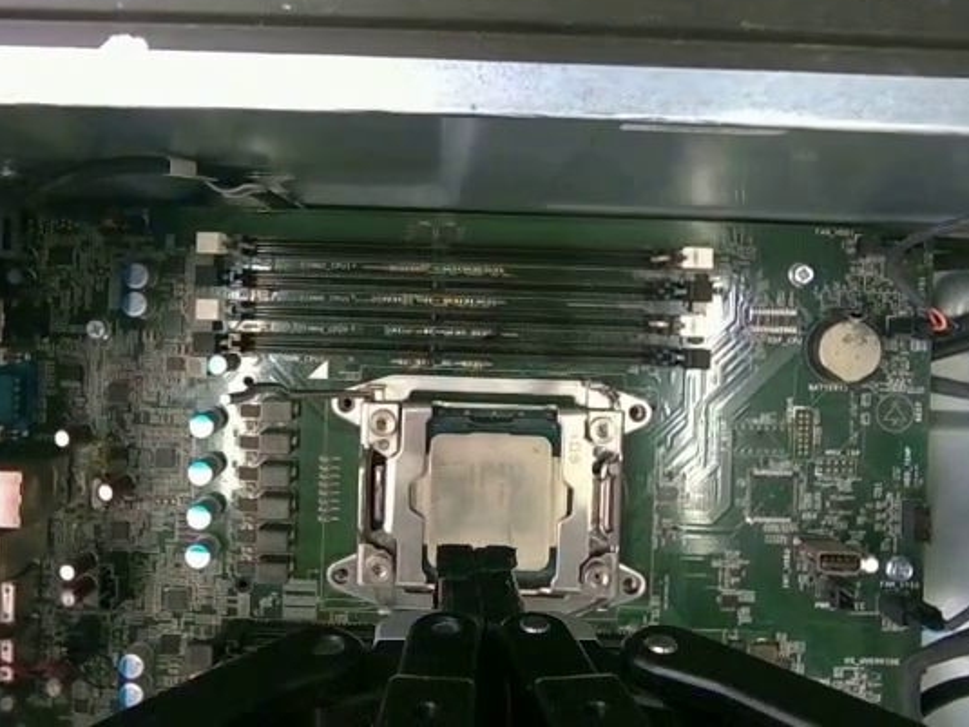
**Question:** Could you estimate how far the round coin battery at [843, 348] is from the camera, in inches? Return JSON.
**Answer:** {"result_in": 8.9}

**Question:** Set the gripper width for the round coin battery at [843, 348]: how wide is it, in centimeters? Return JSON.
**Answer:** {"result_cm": 2.4}

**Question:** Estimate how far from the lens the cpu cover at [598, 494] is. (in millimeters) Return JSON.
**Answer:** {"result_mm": 227}

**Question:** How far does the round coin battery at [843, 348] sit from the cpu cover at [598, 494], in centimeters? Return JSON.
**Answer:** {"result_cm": 9.0}

